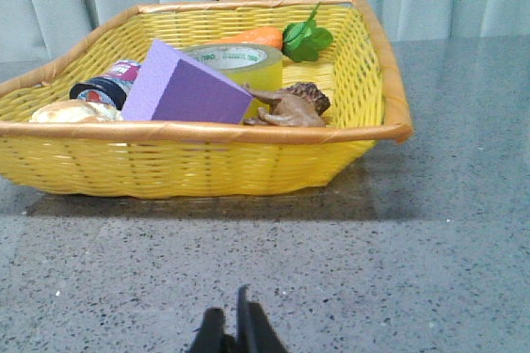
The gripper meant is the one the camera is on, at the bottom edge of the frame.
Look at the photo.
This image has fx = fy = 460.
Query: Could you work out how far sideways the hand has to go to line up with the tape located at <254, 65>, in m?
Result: right 0.019 m
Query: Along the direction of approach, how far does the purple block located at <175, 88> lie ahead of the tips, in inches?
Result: 7.8 in
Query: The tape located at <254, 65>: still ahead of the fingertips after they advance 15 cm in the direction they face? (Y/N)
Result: Y
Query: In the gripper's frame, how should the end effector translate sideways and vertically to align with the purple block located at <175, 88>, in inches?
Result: left 1.4 in / up 1.7 in
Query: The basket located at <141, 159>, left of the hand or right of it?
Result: left
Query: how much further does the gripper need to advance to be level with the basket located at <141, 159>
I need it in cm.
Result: 16.7 cm
